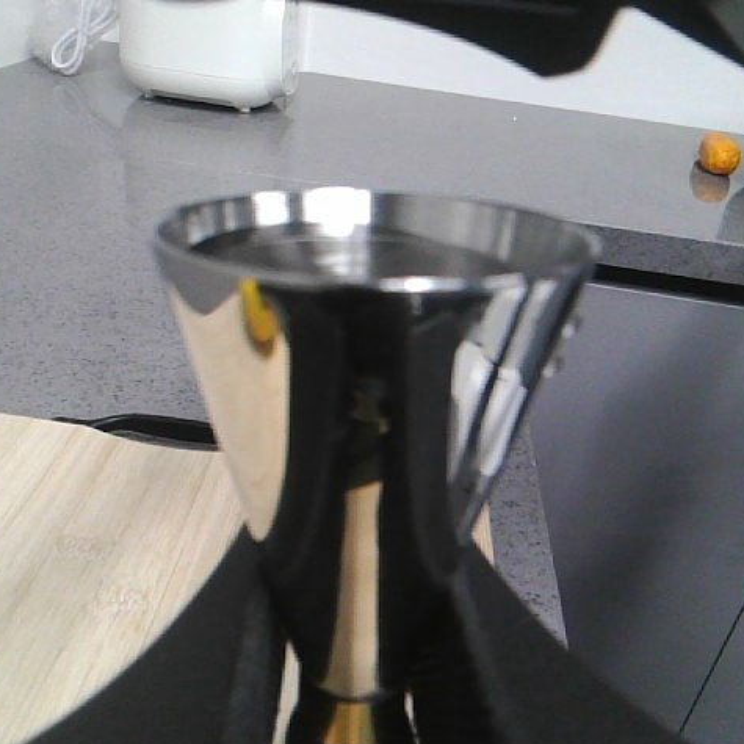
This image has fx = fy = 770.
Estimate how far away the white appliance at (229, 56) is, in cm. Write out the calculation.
Real span ≈ 21.5 cm
Edges: (119, 56), (298, 56)
Span in the image = 298 - 119 = 179 px
Distance from the camera = focal length * real span / span in the image = 770 * 21.5 / 179 = 92.5 cm
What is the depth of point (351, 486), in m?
0.07
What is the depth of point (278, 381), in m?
0.07
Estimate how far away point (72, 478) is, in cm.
30.9
